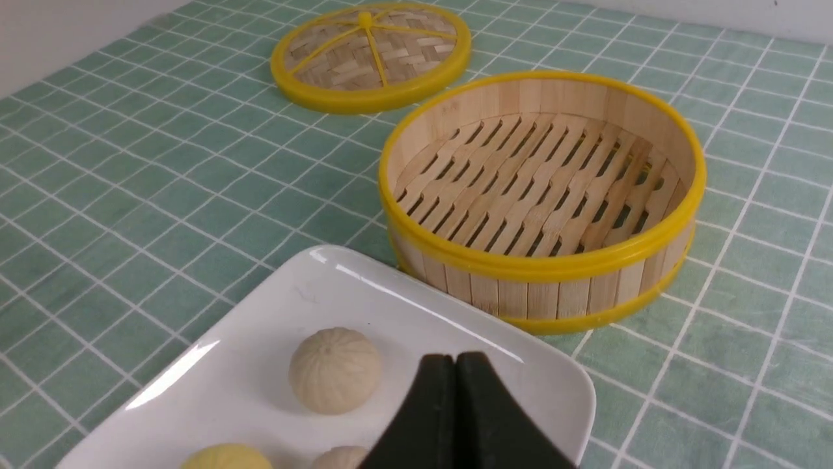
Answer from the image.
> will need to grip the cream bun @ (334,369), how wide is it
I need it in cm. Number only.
5.0
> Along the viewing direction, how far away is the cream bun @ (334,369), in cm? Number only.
33.0
